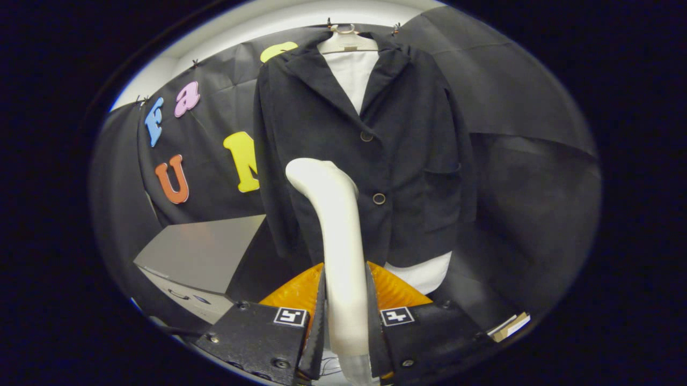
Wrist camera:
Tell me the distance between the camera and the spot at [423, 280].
40.6 cm
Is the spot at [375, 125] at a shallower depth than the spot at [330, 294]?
Nope
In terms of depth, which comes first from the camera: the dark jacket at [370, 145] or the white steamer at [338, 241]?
The white steamer
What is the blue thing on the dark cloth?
A letter F
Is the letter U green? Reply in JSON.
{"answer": "no"}
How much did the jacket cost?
The photo doesn't show the jacket's price, so I can't tell.
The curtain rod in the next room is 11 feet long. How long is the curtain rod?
11 feet
